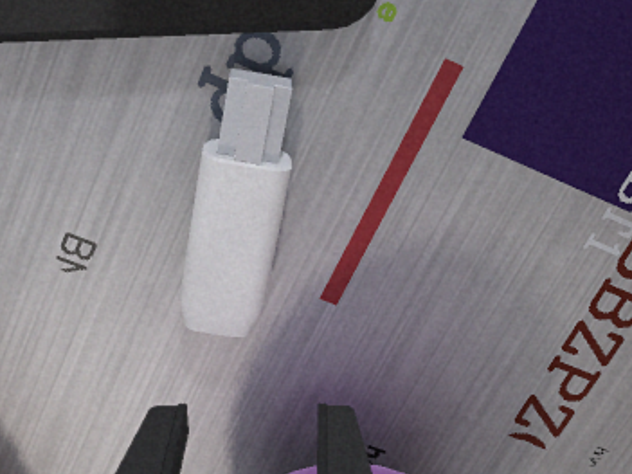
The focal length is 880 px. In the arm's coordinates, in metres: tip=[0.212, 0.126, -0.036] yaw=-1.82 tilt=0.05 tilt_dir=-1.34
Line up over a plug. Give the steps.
Plug: pixel (238, 208)
Going straight down, the gripper lands at: (260, 251)
Gap right in the image ≈ -0.004 m
Gap up in the image ≈ 0.009 m
Image right, in the arm's axes = (cos(yaw), sin(yaw)) = (cos(-1.82), sin(-1.82)) = (-0.247, -0.969)
Image up, in the arm's axes = (-sin(yaw), cos(yaw)) = (0.969, -0.247)
Move = gap right × image right + gap up × image up = -0.004 × (-0.247, -0.969) + 0.009 × (0.969, -0.247) = (0.010, 0.002) m
Goal = tip + move = (0.212, 0.126) + (0.010, 0.002) = (0.222, 0.128) m
Length of the move = √(0.010² + 0.002²) = 0.010 m
Lined up before the move (within 0.02 m)? 0.010 < 0.02, so yes
